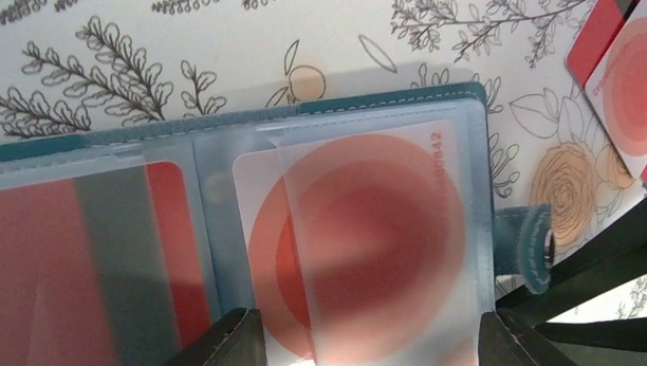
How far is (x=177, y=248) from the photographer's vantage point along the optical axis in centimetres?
9.0

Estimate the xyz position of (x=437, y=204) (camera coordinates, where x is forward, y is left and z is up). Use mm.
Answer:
(106, -27, -5)

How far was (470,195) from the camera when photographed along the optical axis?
109mm

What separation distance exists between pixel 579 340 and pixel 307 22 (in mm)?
121

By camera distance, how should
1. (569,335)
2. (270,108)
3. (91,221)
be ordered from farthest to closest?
(569,335)
(270,108)
(91,221)

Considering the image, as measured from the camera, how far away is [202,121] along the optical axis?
9.9cm

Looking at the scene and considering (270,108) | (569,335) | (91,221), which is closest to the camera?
(91,221)

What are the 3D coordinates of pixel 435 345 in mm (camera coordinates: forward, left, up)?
(111, -27, -40)

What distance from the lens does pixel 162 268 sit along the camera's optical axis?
0.089 m

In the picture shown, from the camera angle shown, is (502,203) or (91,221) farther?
(502,203)

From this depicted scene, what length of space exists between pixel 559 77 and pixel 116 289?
0.145 meters

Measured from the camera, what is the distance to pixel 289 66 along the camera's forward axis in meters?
0.106

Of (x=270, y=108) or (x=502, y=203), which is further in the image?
(x=502, y=203)

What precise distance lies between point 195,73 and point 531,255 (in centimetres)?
9.3

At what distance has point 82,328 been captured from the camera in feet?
0.278

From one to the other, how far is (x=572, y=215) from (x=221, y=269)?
0.131m

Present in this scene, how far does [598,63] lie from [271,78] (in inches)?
4.93

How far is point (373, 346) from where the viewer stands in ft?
0.345

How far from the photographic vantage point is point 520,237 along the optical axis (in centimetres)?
11.6

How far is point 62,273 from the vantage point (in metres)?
0.083

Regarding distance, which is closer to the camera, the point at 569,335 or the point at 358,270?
the point at 358,270

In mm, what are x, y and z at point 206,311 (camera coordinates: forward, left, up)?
(93, 23, -25)

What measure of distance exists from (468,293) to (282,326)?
0.154 ft
